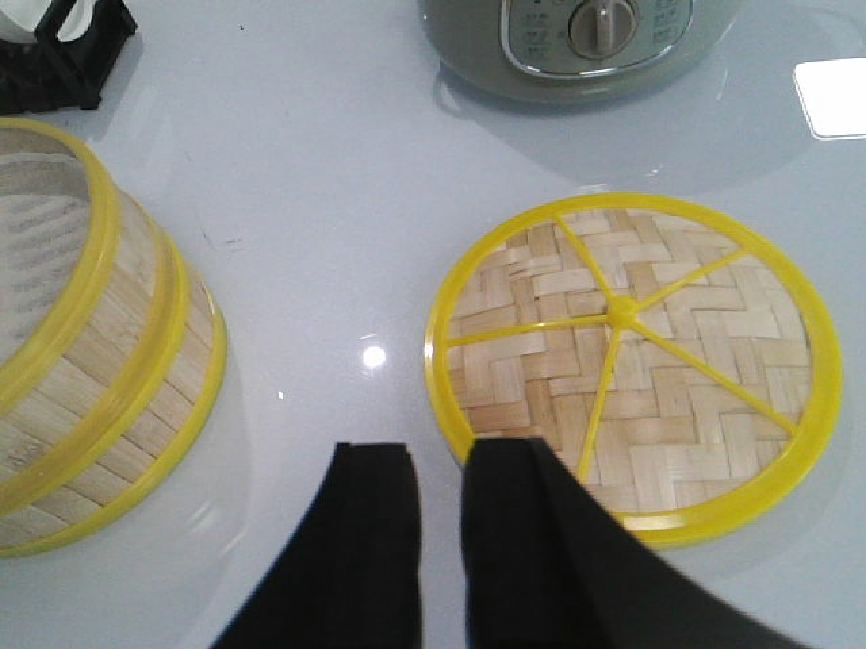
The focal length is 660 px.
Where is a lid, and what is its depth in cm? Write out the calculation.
Pixel: (631, 361)
Edges: (449, 273), (827, 443)
Size in the image = √((827 - 449)² + (443 - 273)²) = 414 px
Real size ≈ 22.0 cm
Depth = focal length · real size / size in the image = 660 · 22.0 / 414 = 35.1 cm
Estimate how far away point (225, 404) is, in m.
0.413
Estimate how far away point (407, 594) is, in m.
0.079
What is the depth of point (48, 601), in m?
0.362
